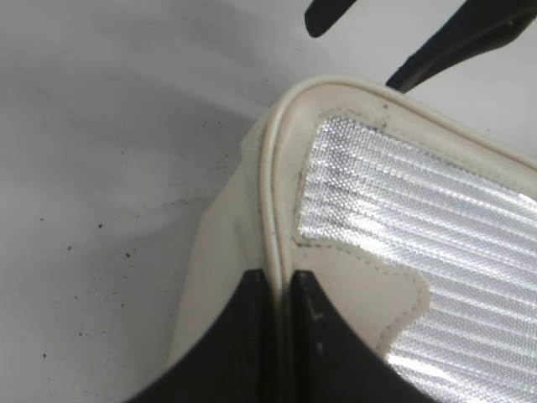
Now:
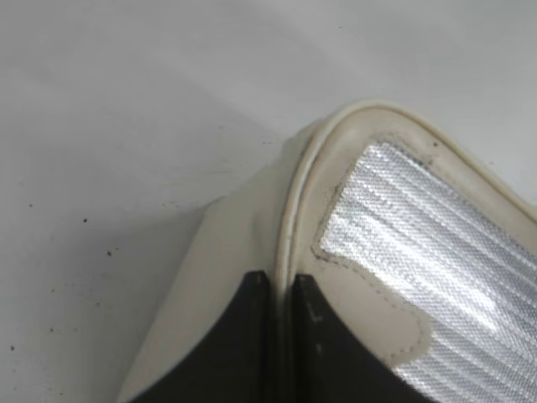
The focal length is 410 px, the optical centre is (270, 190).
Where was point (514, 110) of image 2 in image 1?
[509, 66]
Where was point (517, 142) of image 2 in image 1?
[515, 97]
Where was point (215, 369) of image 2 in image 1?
on the gripper
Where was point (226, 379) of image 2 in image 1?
on the gripper
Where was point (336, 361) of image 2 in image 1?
on the gripper
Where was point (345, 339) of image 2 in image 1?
on the gripper
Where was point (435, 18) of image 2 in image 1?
out of view
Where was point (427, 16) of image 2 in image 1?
out of view
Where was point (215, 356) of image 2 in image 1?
on the gripper
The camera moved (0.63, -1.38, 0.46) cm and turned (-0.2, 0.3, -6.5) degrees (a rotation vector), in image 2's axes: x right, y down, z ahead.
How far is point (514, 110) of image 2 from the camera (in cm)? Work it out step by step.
Match in image 1: (509, 66)
Lens distortion: small
Without the rotation = (509, 66) rotated by (0.2, -0.3, 6.5) degrees = (519, 93)
Shift in y = 93 - 110 = -17 px
Pixels from centre = 93 - 190 = -97 px
Depth = (focal length · move down - pixels from centre · move ahead) / shift = (410 · (-1.38) - (-97) · 0.46) / (-17) = (-565.8 - (-44.62)) / (-17) = -521.18 / (-17) = 30.7 cm
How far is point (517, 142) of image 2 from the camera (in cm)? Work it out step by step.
Match in image 1: (515, 97)
Lens distortion: small
Without the rotation = (515, 97) rotated by (0.2, -0.3, 6.5) degrees = (521, 124)
Shift in y = 124 - 142 = -18 px
Pixels from centre = 124 - 190 = -66 px
Depth = (focal length · move down - pixels from centre · move ahead) / shift = (410 · (-1.38) - (-66) · 0.46) / (-18) = (-565.8 - (-30.36)) / (-18) = -535.44 / (-18) = 29.7 cm
